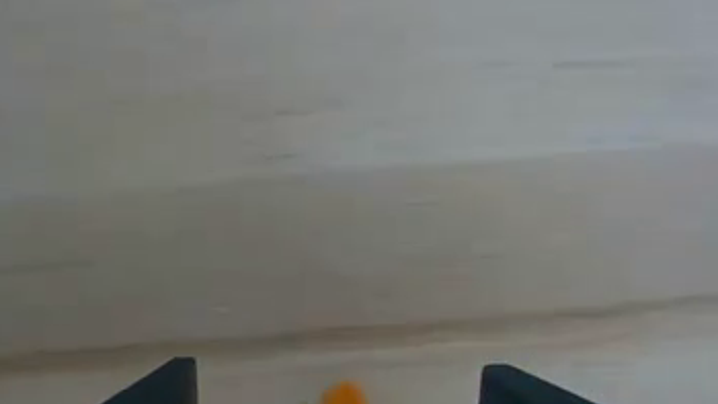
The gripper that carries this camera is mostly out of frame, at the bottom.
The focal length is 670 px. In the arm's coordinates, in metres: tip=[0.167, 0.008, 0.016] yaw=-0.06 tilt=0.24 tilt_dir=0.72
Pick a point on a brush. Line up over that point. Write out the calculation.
Brush: at (345, 400)
Going straight down, the gripper lands at: (315, 352)
Error right in the image ≈ 0.007 m
Error up in the image ≈ -0.011 m
Image right, in the arm's axes = (cos(yaw), sin(yaw)) = (cos(-0.06), sin(-0.06)) = (0.998, -0.060)
Image up, in the arm's axes = (-sin(yaw), cos(yaw)) = (0.060, 0.998)
Move = error right × image right + error up × image up = 0.007 × (0.998, -0.060) + (-0.011) × (0.060, 0.998) = (0.006, -0.011) m
New position = tip + move = (0.167, 0.008) + (0.006, -0.011) = (0.173, -0.003) m
Distance to move = √(0.006² + (-0.011)²) = 0.013 m
Lined up to begin with (within 0.02 m)? 0.013 < 0.02, so yes
